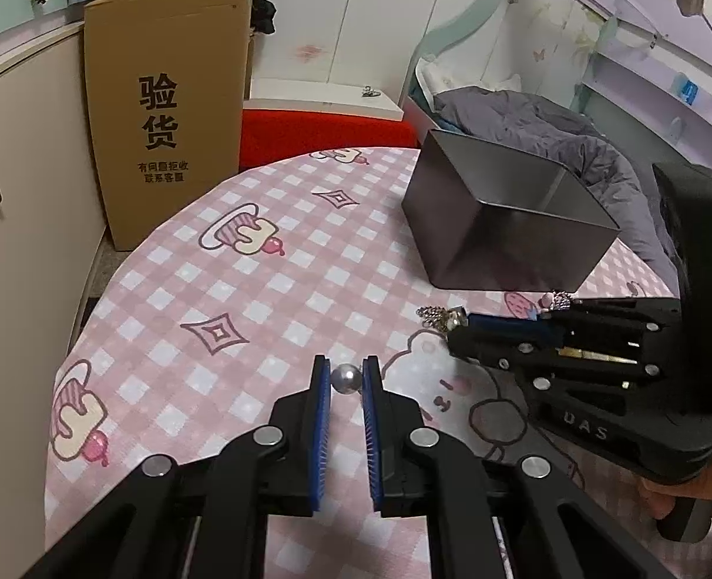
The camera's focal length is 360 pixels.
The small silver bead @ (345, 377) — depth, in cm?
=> 13.1 cm
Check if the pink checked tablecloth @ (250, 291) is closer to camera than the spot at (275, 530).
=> No
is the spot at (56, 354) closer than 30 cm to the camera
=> No
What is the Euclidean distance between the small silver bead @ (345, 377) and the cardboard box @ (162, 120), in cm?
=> 96.6 cm
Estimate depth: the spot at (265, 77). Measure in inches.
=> 54.8 in
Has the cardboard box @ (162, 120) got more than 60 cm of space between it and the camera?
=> Yes
